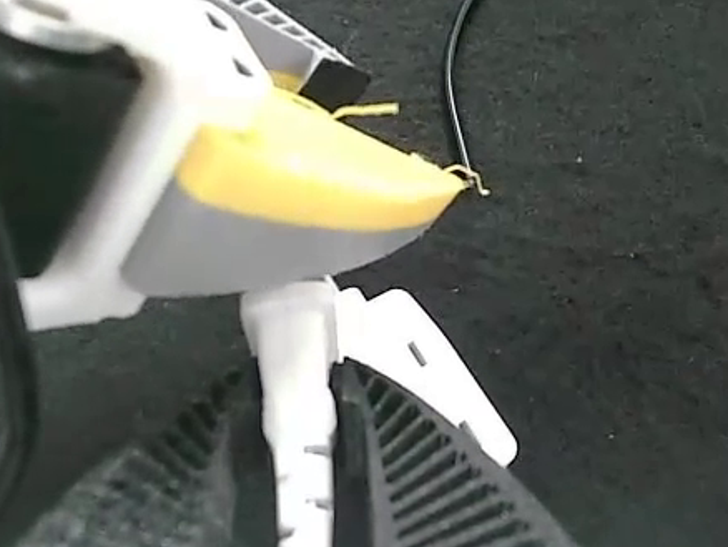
The slim white plug @ [293, 414] is at a depth of 5 in.
As for the spot at [484, 77] and the spot at [221, 330], the farther away is the spot at [484, 77].
The z-distance from the camera to the spot at [575, 423] is 7 in.
The spot at [281, 30] lies at roughly 5 in from the camera.
From the lens, the spot at [707, 542] is about 7 in away.
The spot at [39, 216] sits 3 in from the camera.
